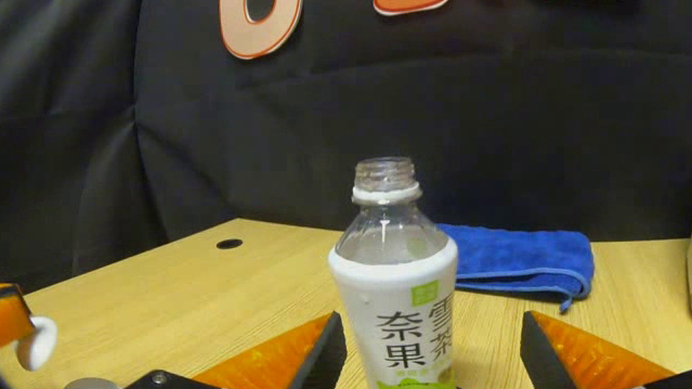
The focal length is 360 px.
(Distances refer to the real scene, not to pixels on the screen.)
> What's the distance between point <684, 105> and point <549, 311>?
Around 326 mm.
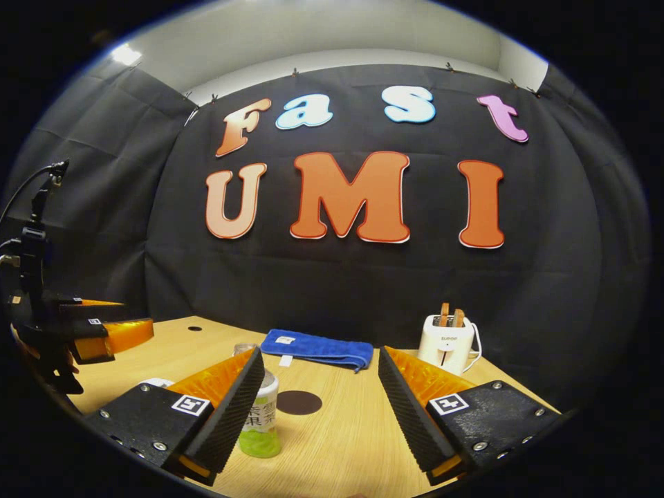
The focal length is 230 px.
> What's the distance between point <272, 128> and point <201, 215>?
Around 504 mm.
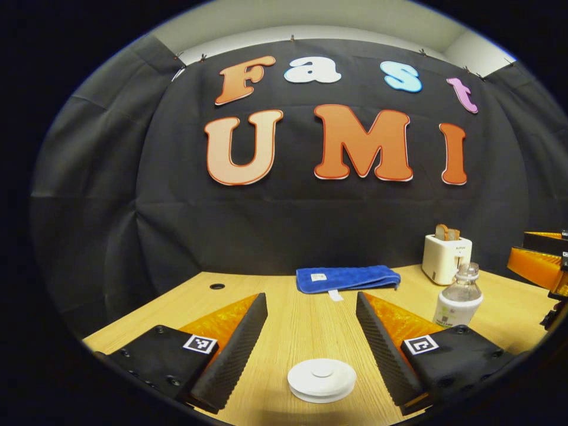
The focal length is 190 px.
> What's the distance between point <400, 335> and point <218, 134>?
Around 849 mm.
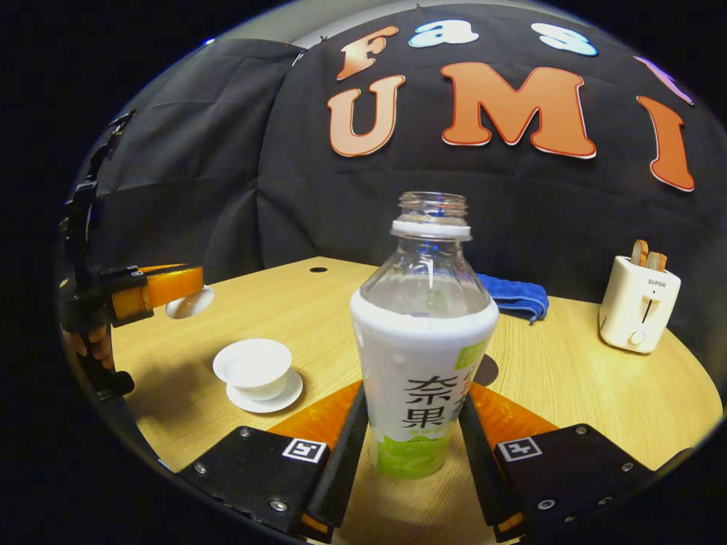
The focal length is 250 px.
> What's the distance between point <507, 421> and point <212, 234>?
Around 1104 mm.
